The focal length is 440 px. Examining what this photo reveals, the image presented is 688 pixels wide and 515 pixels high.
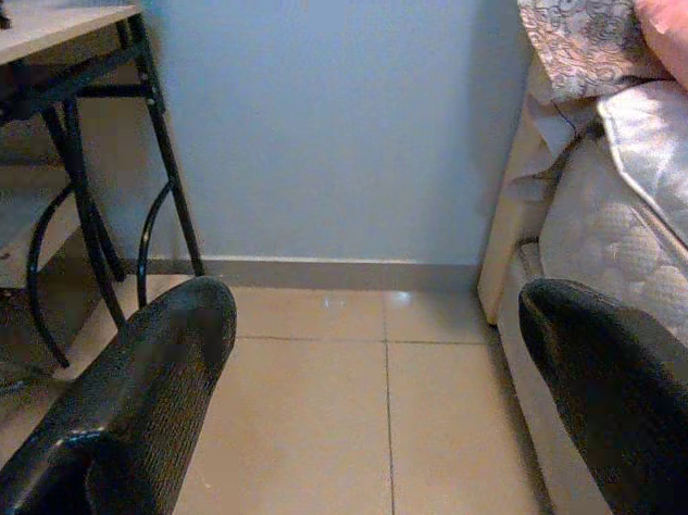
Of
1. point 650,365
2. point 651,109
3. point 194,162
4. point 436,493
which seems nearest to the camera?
point 650,365

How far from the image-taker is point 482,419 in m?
0.860

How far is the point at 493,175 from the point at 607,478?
0.924m

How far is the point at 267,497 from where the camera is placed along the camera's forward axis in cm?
76.8

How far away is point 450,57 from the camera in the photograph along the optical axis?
80.2cm

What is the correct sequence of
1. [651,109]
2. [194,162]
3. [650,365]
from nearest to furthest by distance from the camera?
[650,365], [651,109], [194,162]

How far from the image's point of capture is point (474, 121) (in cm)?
86.7

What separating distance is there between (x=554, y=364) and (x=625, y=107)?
24.79 inches

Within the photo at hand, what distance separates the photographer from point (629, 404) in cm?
6.9

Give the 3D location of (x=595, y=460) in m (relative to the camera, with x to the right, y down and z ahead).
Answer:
(0.045, 0.036, 0.080)

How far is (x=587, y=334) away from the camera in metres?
0.077

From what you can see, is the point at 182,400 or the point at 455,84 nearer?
the point at 182,400

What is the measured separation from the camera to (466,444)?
32.50 inches

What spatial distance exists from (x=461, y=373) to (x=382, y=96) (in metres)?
0.588

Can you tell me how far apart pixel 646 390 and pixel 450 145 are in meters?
0.887

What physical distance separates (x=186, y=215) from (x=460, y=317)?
69.1 centimetres

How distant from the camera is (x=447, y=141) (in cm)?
89.5

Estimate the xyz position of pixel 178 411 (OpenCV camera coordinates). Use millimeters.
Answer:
(-27, 25, 72)

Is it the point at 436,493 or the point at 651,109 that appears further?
the point at 436,493

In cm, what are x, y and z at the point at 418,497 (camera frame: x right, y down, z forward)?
(12.9, 41.2, 76.4)

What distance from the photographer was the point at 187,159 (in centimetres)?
95.1

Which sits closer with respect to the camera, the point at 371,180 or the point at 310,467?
the point at 310,467

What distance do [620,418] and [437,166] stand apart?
2.946ft
